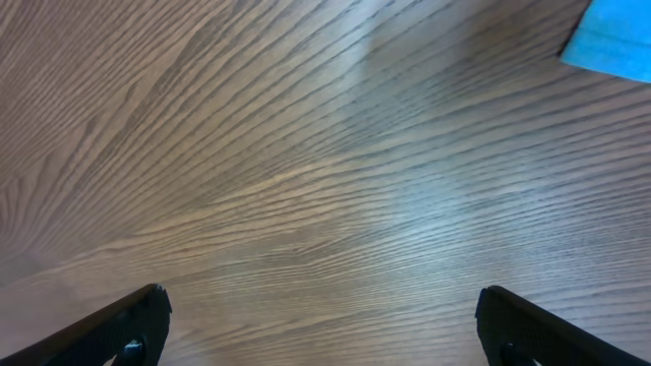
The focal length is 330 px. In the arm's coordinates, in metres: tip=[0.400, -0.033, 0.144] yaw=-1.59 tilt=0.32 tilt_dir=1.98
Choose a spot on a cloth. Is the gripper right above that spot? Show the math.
Cloth: at (608, 46)
Spot straight below the gripper: (390, 117)
Offset right in the picture ≈ 0.103 m
Offset up in the picture ≈ 0.051 m
Picture right, in the arm's axes = (cos(yaw), sin(yaw)) = (cos(-1.59), sin(-1.59)) = (-0.019, -1.000)
Picture up, in the arm's axes = (-sin(yaw), cos(yaw)) = (1.000, -0.019)
Move = offset right · picture right + offset up · picture up = 0.103 · (-0.019, -1.000) + 0.051 · (1.000, -0.019) = (0.049, -0.104) m
New position = tip + move = (0.400, -0.033) + (0.049, -0.104) = (0.449, -0.137) m
Length of the move = √(0.049² + (-0.104)²) = 0.115 m
Lined up (within 0.02 m)? 0.115 ≥ 0.02, so no
